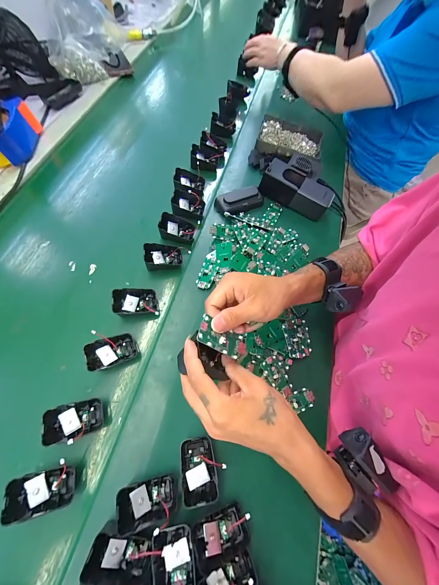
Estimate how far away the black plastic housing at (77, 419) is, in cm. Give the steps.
Opposite edges: (42, 429), (105, 416)
Physical size ~ 8.7 cm
Apparent size = sqrt((105 - 42)**2 + (429 - 416)**2) = 64 px
Focal length ~ 230 px
Depth = focal length * physical size / apparent size = 230 * 8.7 / 64 = 31.3 cm
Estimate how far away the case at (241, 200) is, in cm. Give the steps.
Opposite edges: (214, 207), (262, 195)
Physical size ~ 10.7 cm
Apparent size = sqrt((262 - 214)**2 + (207 - 195)**2) = 49 px
Depth = focal length * physical size / apparent size = 230 * 10.7 / 49 = 50.2 cm
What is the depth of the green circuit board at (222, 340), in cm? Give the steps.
Opposite edges: (199, 327), (246, 353)
Physical size ~ 6.1 cm
Apparent size = sqrt((246 - 199)**2 + (353 - 327)**2) = 54 px
Depth = focal length * physical size / apparent size = 230 * 6.1 / 54 = 26.0 cm
